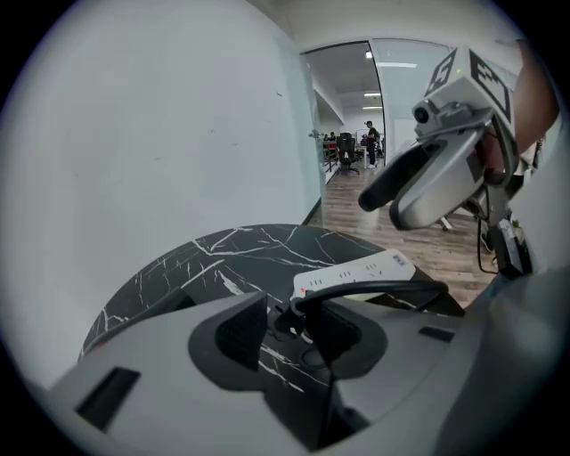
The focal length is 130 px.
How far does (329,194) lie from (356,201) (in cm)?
52.2

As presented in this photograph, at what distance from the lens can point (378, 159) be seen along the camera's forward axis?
3.03m

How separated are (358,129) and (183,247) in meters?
4.83

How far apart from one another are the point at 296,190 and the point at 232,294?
44.41 inches

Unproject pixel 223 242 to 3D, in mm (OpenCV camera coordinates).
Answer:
(-161, 40, 334)

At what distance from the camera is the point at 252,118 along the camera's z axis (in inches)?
25.57

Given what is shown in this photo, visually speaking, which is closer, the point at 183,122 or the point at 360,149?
the point at 183,122

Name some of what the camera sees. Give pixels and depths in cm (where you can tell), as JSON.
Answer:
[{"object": "person", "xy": [371, 142], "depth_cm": 273.3}, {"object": "glass partition", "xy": [402, 89]}]

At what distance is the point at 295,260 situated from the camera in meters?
0.24

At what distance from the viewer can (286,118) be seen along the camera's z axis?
36.48 inches

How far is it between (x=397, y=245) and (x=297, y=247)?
1193 millimetres

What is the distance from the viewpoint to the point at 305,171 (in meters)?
1.34

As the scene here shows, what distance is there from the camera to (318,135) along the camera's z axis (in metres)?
1.02

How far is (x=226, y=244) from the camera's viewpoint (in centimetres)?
32.4

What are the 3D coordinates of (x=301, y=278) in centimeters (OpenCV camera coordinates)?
(2.3, 6.9, 17.4)

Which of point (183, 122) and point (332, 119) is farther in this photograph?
point (332, 119)

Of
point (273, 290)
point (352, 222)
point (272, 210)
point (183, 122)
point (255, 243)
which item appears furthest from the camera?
point (352, 222)

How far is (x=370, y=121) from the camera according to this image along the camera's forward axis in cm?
276.7
